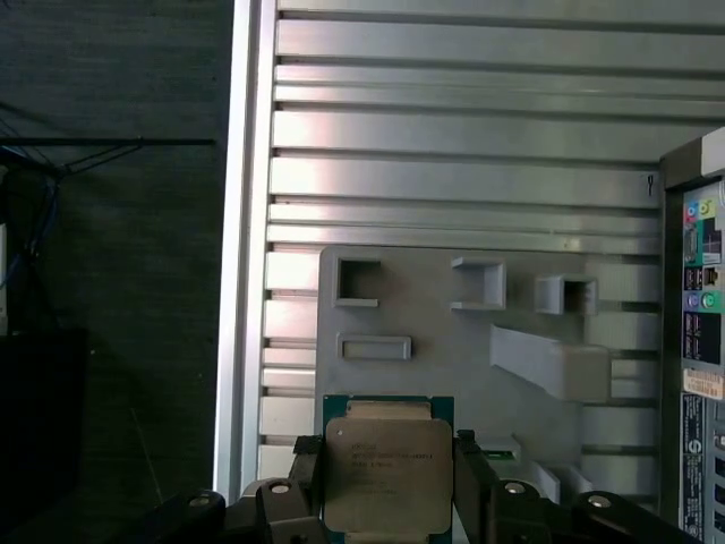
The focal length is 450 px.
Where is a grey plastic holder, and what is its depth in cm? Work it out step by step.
Position in the image: (564, 294)
Edges: (535, 294), (597, 294)
Span in pixels = 597 − 535 = 62 px
Actual span ≈ 4.6 cm
Depth = focal length × actual span ÷ span in pixels = 450 × 4.6 ÷ 62 = 33.4 cm
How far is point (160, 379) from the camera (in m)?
1.22
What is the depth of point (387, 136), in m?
0.38
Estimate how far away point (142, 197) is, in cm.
124.8
